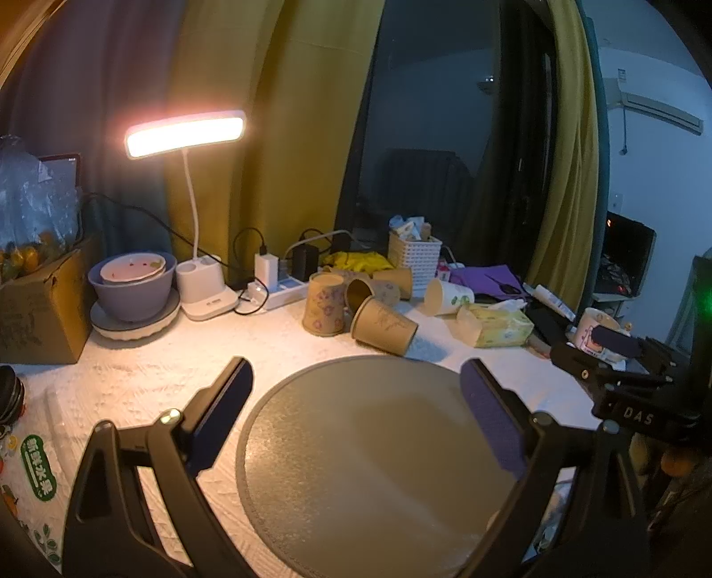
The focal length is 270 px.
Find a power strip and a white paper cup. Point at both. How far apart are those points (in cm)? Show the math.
Power strip: pixel (285, 289), depth ≈ 50.1 cm
White paper cup: pixel (447, 297), depth ≈ 49.0 cm
Difference in the image plane ≈ 30.5 cm
Depth difference = 50.1 - 49.0 = 1.1 cm
Distance = √(difference in the image plane² + depth difference²) = √(30.5² + 1.1²) = 30.5 cm
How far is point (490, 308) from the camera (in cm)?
44.4
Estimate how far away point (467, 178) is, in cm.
100.5
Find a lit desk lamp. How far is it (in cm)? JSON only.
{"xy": [187, 134], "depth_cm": 23.9}
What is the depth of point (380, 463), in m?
0.221
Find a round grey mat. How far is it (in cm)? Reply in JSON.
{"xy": [378, 467], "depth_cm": 21.6}
